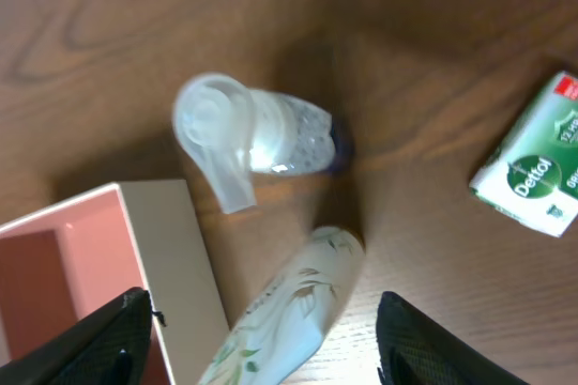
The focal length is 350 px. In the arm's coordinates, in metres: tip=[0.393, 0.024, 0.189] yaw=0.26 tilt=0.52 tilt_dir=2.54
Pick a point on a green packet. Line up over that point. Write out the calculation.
Green packet: at (537, 181)
Where the gripper would land: (347, 224)
Offset right in the image ≈ 0.118 m
Offset up in the image ≈ 0.036 m
Image right, in the arm's axes = (cos(yaw), sin(yaw)) = (cos(0.26), sin(0.26)) = (0.966, 0.257)
Image up, in the arm's axes = (-sin(yaw), cos(yaw)) = (-0.257, 0.966)
Move = offset right · image right + offset up · image up = 0.118 · (0.966, 0.257) + 0.036 · (-0.257, 0.966) = (0.105, 0.065) m
Goal = tip + move = (0.393, 0.024) + (0.105, 0.065) = (0.498, 0.089) m
Distance to move = √(0.105² + 0.065²) = 0.123 m
Lined up already (within 0.02 m)? 0.123 ≥ 0.02, so no
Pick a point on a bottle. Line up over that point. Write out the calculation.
Bottle: at (247, 129)
Where the gripper would land: (347, 224)
Offset right in the image ≈ -0.020 m
Offset up in the image ≈ 0.057 m
Image right, in the arm's axes = (cos(yaw), sin(yaw)) = (cos(0.26), sin(0.26)) = (0.966, 0.257)
Image up, in the arm's axes = (-sin(yaw), cos(yaw)) = (-0.257, 0.966)
Move = offset right · image right + offset up · image up = -0.020 · (0.966, 0.257) + 0.057 · (-0.257, 0.966) = (-0.034, 0.050) m
Goal = tip + move = (0.393, 0.024) + (-0.034, 0.050) = (0.359, 0.074) m
Distance to move = √((-0.034)² + 0.050²) = 0.060 m
Lined up already (within 0.02 m)? 0.060 ≥ 0.02, so no
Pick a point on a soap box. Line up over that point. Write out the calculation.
Soap box: at (115, 241)
Where the gripper would land: (347, 224)
Offset right in the image ≈ -0.238 m
Offset up in the image ≈ -0.031 m
Image right, in the arm's axes = (cos(yaw), sin(yaw)) = (cos(0.26), sin(0.26)) = (0.966, 0.257)
Image up, in the arm's axes = (-sin(yaw), cos(yaw)) = (-0.257, 0.966)
Move = offset right · image right + offset up · image up = -0.238 · (0.966, 0.257) + (-0.031) · (-0.257, 0.966) = (-0.222, -0.091) m
Goal = tip + move = (0.393, 0.024) + (-0.222, -0.091) = (0.171, -0.067) m
Distance to move = √((-0.222)² + (-0.091)²) = 0.240 m
Lined up already (within 0.02 m)? 0.240 ≥ 0.02, so no
